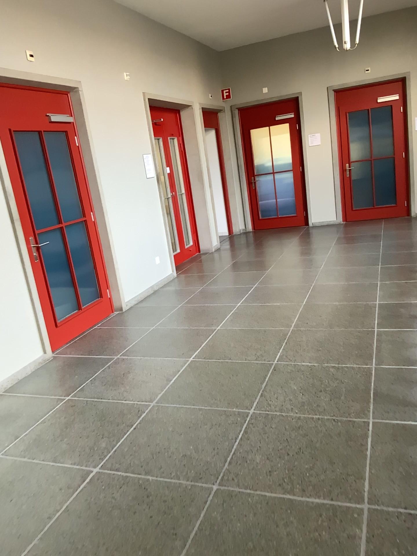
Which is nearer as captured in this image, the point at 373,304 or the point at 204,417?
the point at 204,417

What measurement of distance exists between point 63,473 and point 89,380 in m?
1.13

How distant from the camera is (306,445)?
8.05 ft

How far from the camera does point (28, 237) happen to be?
3.92 m

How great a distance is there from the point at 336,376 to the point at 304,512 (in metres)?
1.27

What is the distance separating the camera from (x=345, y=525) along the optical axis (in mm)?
1914

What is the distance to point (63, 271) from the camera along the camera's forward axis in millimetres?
4570

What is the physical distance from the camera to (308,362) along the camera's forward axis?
339 centimetres

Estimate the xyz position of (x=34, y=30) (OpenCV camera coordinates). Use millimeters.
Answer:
(-1562, -2200, 4148)

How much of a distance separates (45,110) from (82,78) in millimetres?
661

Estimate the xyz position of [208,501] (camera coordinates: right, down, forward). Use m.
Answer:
(0.00, 1.04, 2.14)

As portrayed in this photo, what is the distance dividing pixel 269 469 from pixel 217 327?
2.09 m

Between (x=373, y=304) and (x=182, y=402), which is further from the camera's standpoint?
(x=373, y=304)

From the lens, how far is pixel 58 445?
2.76 metres

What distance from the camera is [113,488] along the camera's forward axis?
2316 millimetres

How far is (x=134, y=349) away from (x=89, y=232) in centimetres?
156

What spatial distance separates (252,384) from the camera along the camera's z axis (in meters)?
3.19

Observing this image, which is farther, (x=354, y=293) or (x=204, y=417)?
(x=354, y=293)

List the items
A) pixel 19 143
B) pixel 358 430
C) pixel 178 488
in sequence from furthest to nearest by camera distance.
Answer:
pixel 19 143 > pixel 358 430 > pixel 178 488

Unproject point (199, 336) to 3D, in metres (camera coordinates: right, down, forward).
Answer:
(-0.09, 0.54, 4.18)

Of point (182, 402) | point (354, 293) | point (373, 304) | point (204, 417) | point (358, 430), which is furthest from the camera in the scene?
point (354, 293)

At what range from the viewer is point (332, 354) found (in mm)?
3475

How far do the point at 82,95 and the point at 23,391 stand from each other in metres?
2.96
